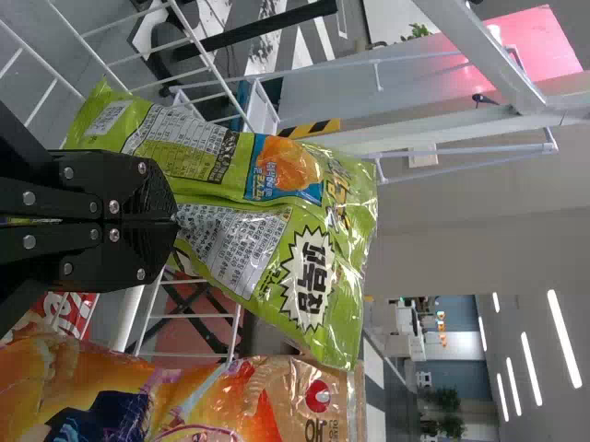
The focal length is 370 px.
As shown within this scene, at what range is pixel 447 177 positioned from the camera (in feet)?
4.49

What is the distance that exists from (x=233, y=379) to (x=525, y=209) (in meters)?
1.36

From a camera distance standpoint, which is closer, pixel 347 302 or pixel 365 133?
pixel 347 302

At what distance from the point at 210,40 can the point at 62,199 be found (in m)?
1.90

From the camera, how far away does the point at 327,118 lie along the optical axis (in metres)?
1.84

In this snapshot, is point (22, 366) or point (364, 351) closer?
point (22, 366)

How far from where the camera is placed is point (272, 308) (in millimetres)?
170

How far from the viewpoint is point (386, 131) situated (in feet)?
0.92

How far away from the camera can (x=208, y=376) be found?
17.3cm

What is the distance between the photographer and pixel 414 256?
5.088ft

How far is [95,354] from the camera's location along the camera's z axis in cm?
18.0

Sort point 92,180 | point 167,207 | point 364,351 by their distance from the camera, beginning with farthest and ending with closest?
point 364,351 → point 167,207 → point 92,180

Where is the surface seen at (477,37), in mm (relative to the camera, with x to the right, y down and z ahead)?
(101, -103, 204)

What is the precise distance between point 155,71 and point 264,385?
1.88 m

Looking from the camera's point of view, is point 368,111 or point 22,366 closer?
point 22,366

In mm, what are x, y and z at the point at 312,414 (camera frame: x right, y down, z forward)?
(6, 94, 172)

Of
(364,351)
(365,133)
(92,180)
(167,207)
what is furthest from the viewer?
(364,351)

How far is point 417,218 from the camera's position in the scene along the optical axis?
138.2cm

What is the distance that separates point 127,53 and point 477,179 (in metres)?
1.55

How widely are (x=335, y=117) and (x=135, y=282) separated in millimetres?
1782

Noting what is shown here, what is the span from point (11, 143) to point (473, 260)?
1.65m

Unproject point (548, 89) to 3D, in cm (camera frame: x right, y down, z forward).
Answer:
(101.5, -52.7, 146.1)

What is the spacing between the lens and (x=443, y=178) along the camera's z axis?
137.5 cm
